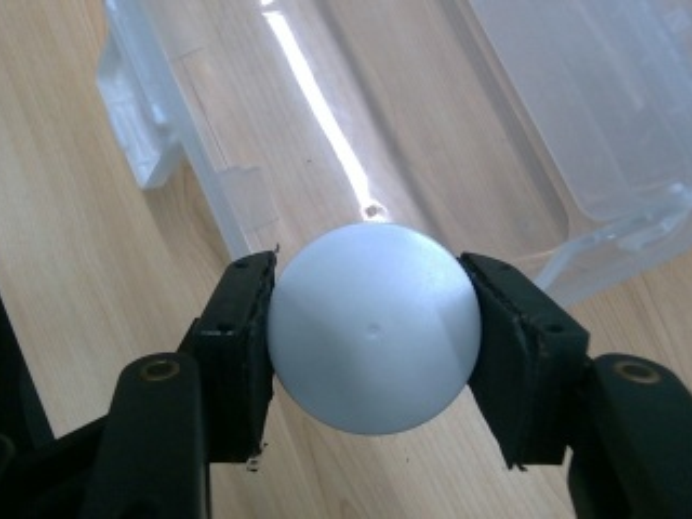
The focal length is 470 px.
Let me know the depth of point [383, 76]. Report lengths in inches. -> 11.5 inches
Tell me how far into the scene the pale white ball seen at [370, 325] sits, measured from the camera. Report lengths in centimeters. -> 8.4 centimeters
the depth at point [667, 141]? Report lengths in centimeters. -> 29.9 centimeters
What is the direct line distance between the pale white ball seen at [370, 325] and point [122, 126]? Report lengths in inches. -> 7.8 inches
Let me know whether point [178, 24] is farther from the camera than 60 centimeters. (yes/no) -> No
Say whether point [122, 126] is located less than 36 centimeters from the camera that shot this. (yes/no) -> Yes
